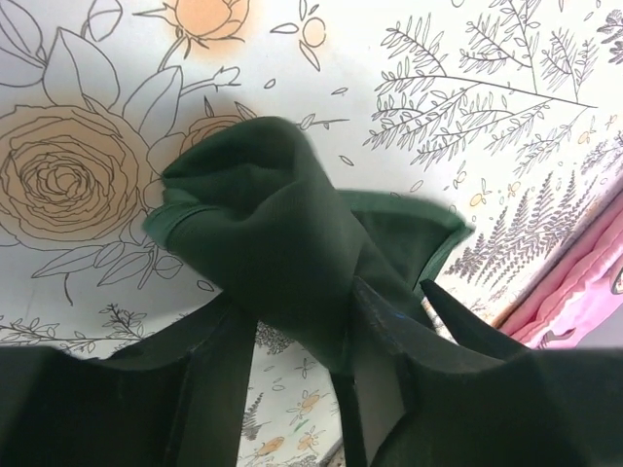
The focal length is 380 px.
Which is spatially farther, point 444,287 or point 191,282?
point 444,287

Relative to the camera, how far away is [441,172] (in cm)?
17.4

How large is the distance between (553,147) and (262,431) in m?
0.24

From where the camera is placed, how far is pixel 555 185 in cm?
24.4

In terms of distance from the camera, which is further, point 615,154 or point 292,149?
point 615,154

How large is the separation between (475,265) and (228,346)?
0.666ft

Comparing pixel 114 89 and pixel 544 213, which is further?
pixel 544 213

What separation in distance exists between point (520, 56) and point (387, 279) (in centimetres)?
10.8

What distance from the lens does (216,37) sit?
9.5 cm

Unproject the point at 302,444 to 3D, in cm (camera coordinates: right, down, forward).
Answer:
(-0.1, 15.0, 27.5)

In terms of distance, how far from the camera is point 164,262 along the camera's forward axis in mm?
125

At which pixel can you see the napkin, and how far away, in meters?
(274,224), 0.109 meters

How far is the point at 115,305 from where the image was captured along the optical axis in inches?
4.92

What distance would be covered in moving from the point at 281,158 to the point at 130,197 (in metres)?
0.04

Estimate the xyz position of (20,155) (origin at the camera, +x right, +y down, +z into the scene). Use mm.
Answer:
(-66, -19, 88)

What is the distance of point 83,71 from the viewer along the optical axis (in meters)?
0.09

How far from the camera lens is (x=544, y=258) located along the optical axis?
312 millimetres

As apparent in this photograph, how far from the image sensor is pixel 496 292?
301 mm
